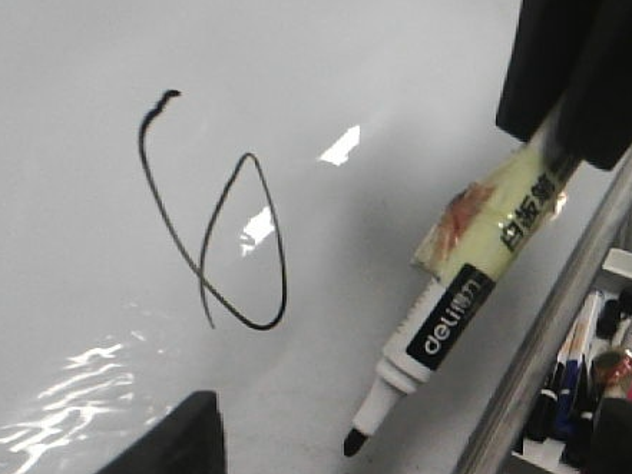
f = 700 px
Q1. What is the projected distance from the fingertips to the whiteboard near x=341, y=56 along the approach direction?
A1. 21.7 centimeters.

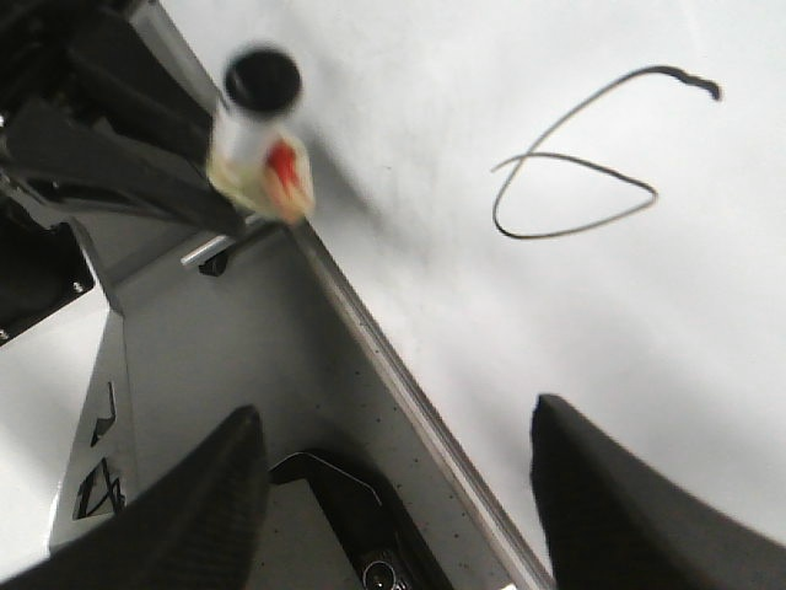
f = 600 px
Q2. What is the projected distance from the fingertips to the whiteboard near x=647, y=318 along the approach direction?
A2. 9.2 centimeters.

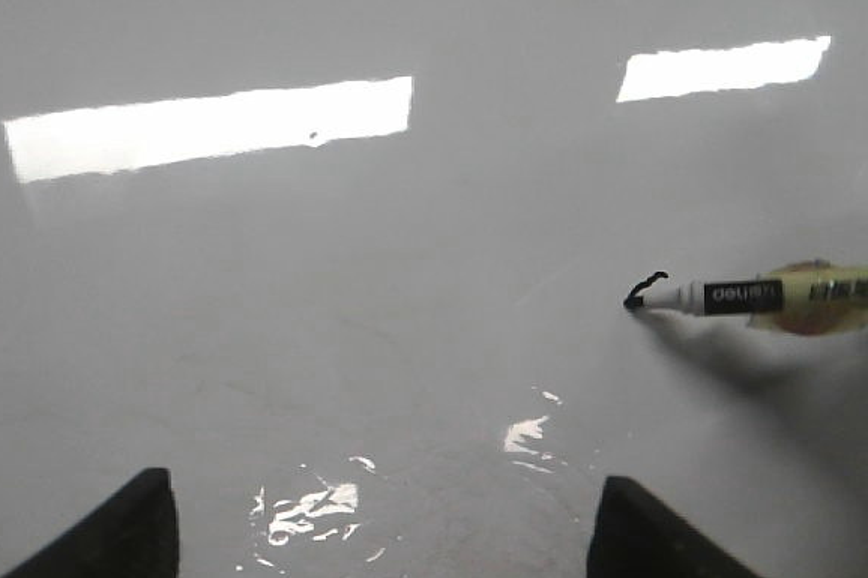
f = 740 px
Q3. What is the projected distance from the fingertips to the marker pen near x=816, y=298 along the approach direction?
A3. 14.6 centimeters.

